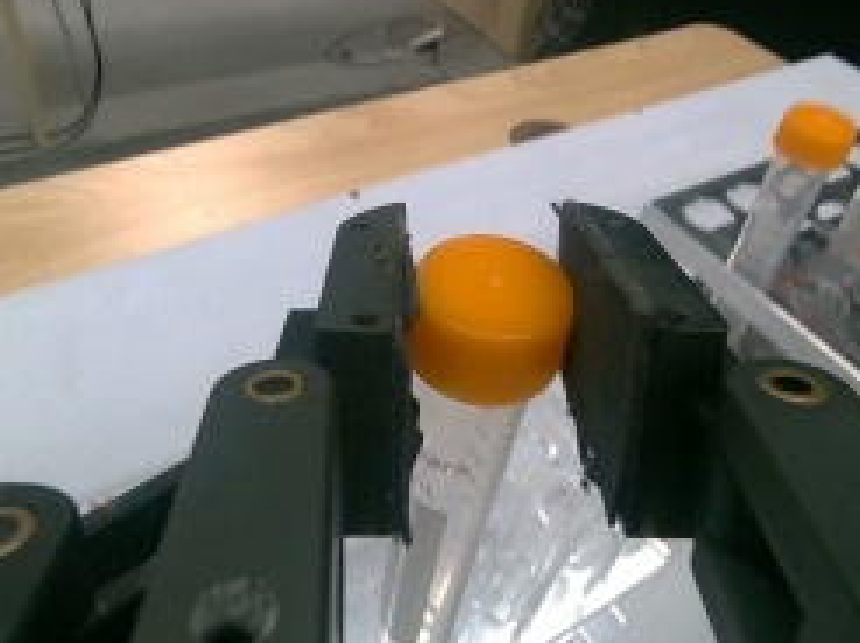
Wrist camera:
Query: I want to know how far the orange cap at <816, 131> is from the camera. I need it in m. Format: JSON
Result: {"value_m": 0.220}
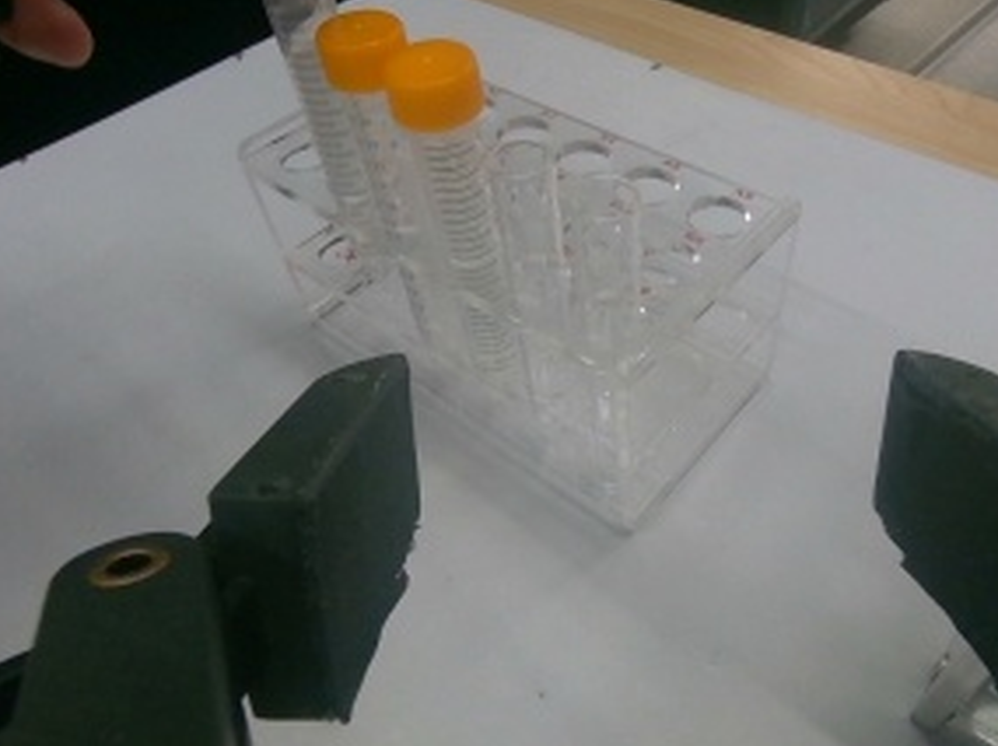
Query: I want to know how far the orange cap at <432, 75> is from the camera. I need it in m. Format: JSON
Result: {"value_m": 0.162}
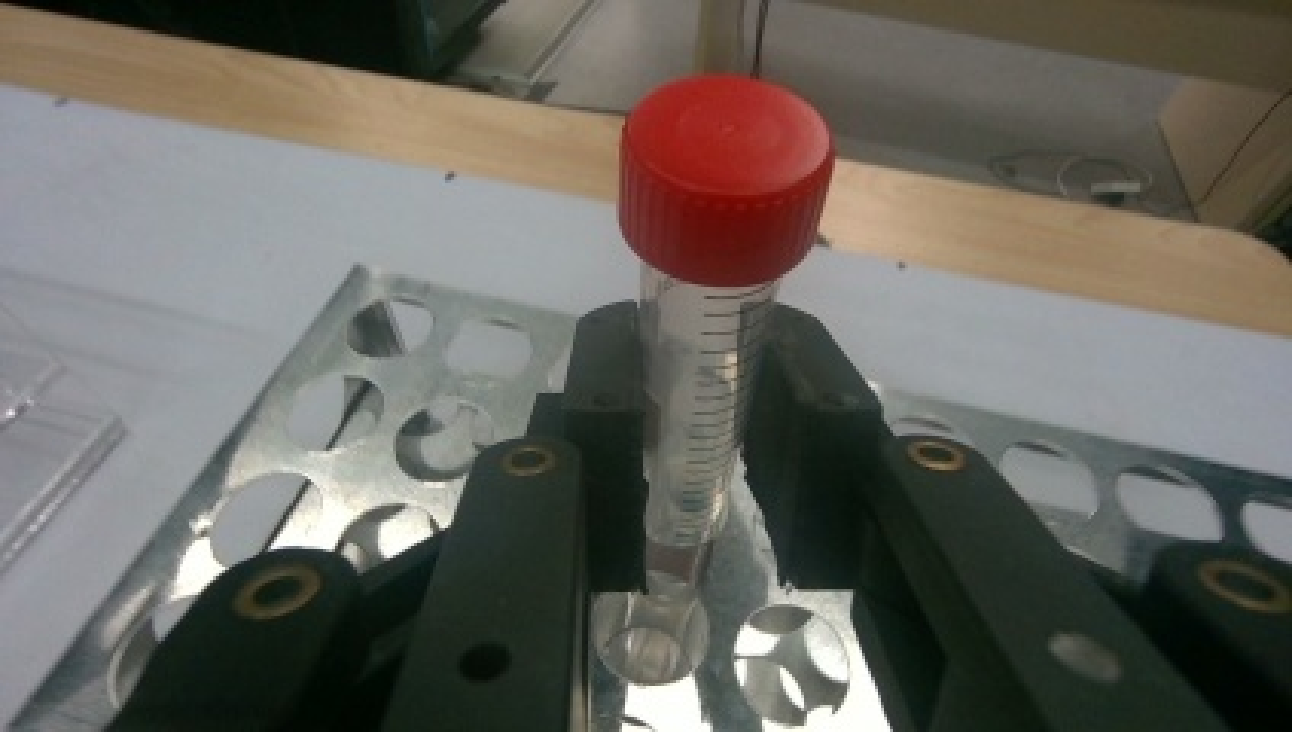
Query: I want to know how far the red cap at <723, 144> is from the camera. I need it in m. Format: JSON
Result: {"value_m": 0.056}
